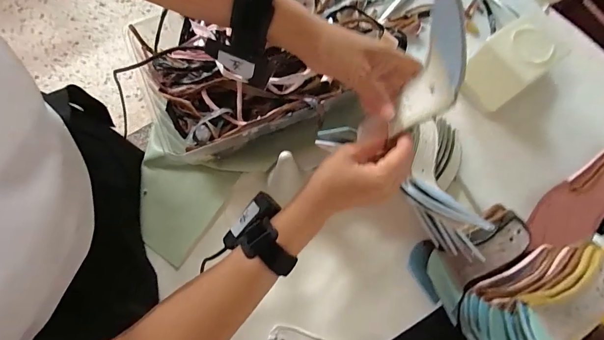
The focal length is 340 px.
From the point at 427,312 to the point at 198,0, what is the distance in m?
0.518

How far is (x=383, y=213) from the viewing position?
56.8 centimetres

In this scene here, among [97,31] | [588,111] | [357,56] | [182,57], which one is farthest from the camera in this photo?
[97,31]

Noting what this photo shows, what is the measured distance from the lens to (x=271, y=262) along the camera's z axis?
31.2 centimetres

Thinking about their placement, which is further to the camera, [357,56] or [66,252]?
[357,56]

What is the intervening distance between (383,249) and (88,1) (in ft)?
5.475

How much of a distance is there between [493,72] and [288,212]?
46.5 cm

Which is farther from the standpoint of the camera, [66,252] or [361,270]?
[361,270]

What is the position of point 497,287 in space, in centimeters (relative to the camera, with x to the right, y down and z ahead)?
(28.4, 17.0, 48.7)

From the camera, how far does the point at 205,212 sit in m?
0.563

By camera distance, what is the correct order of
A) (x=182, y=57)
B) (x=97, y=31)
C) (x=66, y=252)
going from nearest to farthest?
1. (x=66, y=252)
2. (x=182, y=57)
3. (x=97, y=31)

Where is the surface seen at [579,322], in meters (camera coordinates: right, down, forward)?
(0.357, 0.195, 0.431)

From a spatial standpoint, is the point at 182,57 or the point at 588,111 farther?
the point at 588,111

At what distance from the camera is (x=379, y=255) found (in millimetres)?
558

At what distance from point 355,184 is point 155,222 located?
0.390 m

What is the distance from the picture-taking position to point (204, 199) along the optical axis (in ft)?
1.867

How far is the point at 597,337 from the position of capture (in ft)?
1.564

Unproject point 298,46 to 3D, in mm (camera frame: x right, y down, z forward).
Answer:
(-4, -123, 333)

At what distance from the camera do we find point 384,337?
1.646 feet

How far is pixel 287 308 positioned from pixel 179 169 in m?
0.293

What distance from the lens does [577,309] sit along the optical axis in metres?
0.437

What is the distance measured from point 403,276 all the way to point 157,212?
16.56 inches

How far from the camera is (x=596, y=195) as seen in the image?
572 millimetres
